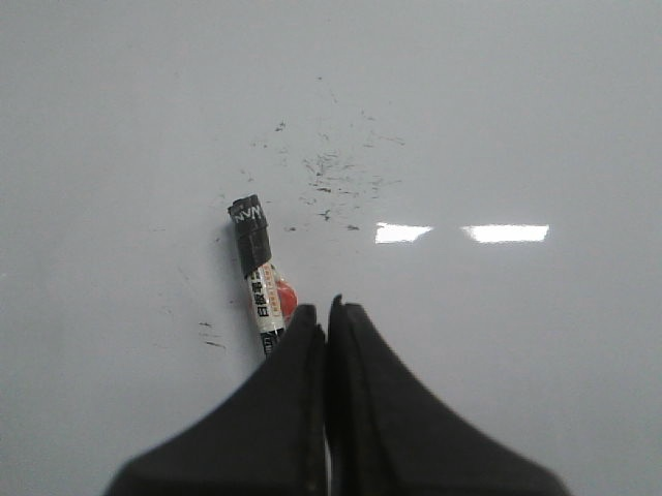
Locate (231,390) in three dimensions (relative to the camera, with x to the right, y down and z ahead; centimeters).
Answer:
(-6.4, 10.5, 32.4)

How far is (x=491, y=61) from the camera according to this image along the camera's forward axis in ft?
1.09

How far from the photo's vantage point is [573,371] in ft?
1.04

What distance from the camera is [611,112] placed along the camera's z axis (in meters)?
0.33

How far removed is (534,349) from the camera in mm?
320

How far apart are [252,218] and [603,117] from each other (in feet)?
0.76

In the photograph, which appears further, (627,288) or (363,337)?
(627,288)

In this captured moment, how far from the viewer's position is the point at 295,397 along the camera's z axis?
7.5 centimetres

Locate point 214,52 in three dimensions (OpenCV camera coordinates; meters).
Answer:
(-0.078, -0.115, 0.339)

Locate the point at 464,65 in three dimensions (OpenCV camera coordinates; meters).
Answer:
(0.087, -0.105, 0.334)

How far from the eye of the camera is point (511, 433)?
0.32m

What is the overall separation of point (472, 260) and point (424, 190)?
0.05 m

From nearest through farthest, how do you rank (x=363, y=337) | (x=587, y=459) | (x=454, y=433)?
(x=454, y=433)
(x=363, y=337)
(x=587, y=459)

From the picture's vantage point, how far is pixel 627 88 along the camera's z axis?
0.33 meters

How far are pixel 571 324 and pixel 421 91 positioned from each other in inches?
6.95

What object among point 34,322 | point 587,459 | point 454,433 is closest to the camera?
point 454,433

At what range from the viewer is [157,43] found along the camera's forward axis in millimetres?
340

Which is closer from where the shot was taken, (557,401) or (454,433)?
(454,433)

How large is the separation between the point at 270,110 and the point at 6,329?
0.23 meters

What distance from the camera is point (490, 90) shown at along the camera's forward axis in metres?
0.33

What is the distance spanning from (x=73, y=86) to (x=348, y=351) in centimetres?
32.3

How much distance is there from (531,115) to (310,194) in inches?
5.98
